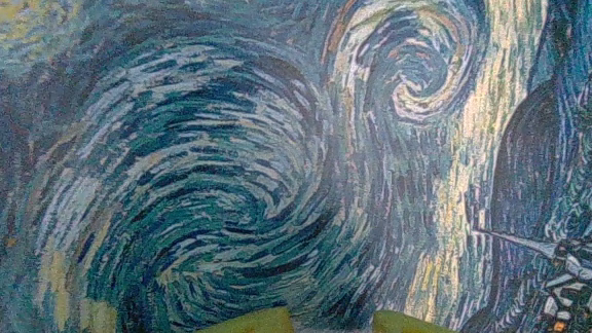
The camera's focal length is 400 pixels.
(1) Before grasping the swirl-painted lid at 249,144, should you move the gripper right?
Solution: no
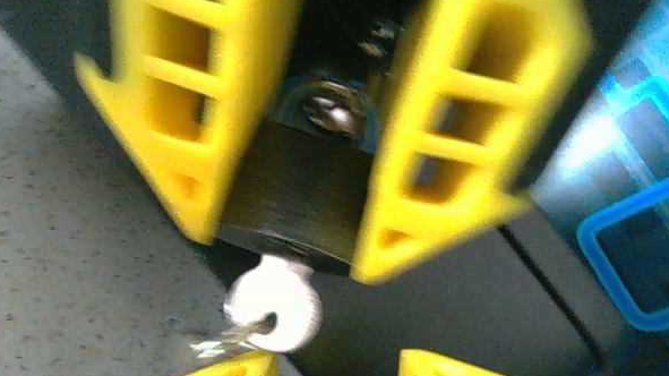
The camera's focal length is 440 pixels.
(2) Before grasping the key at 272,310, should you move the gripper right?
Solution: no
